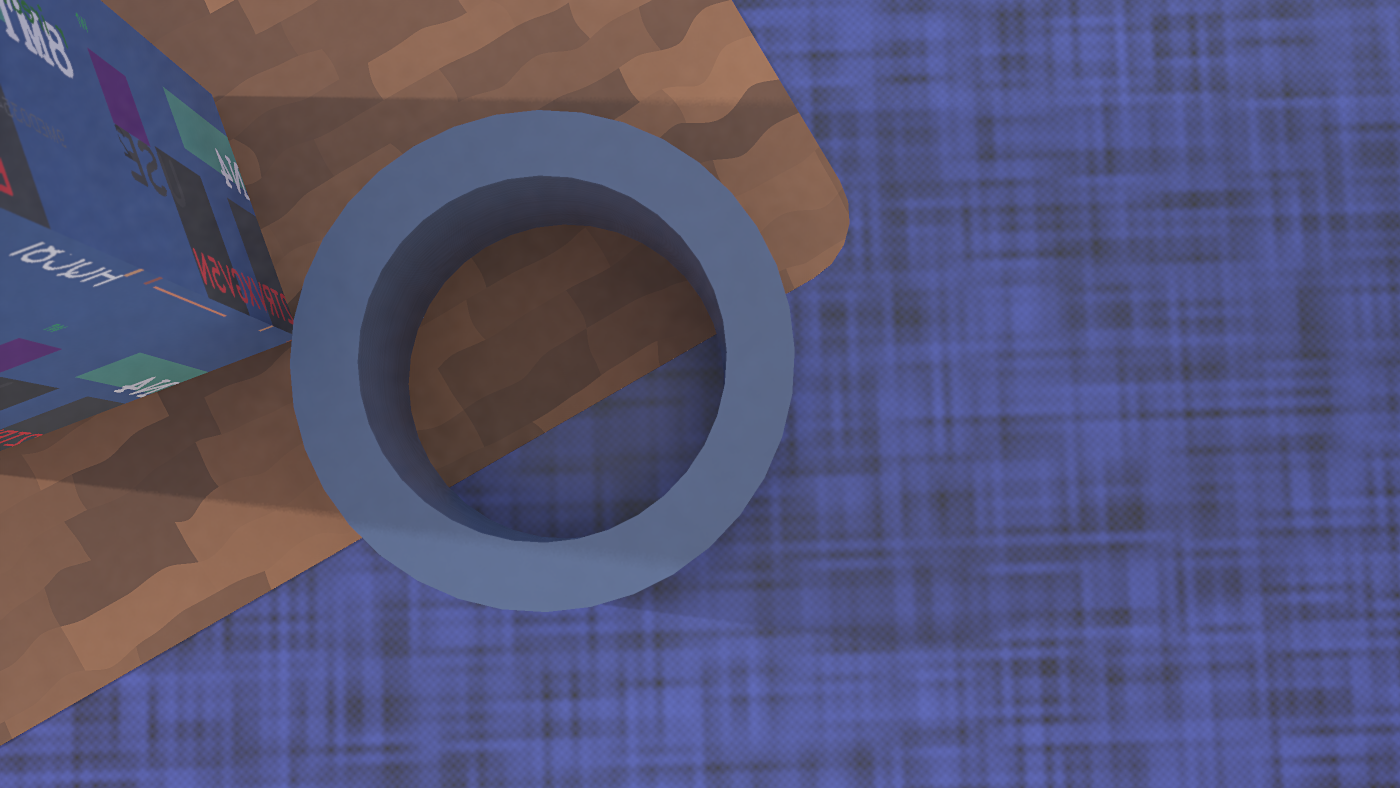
What's the depth of the point at (1013, 499) in this frame in inches? Answer in JSON.
Answer: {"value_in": 13}
Calculate the distance from the point at (1013, 499) to the point at (621, 254). Measure in inches. Answer in JSON.
Answer: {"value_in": 4}
Distance of the point at (259, 276) from camera < 9.6 inches? Answer in JSON.
Answer: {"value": false}
